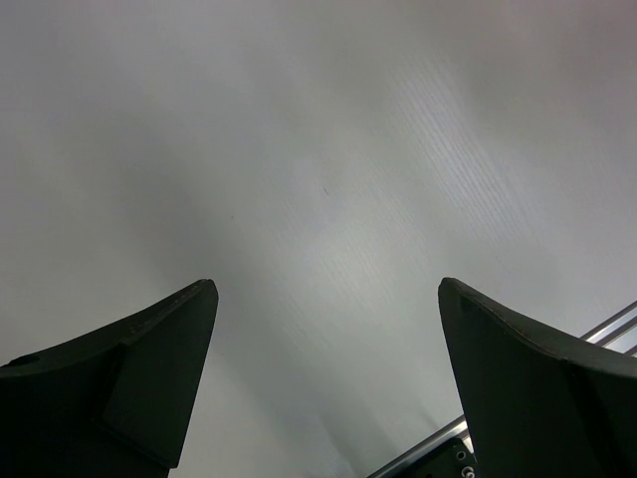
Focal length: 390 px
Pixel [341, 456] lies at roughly 39.8 centimetres from the camera.
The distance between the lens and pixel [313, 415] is 38.6 centimetres.
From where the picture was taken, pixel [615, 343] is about 40.5 centimetres away.
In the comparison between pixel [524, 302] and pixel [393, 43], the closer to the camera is pixel [393, 43].
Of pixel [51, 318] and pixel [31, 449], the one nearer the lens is pixel [31, 449].
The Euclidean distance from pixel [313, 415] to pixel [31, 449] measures 35.6 centimetres.
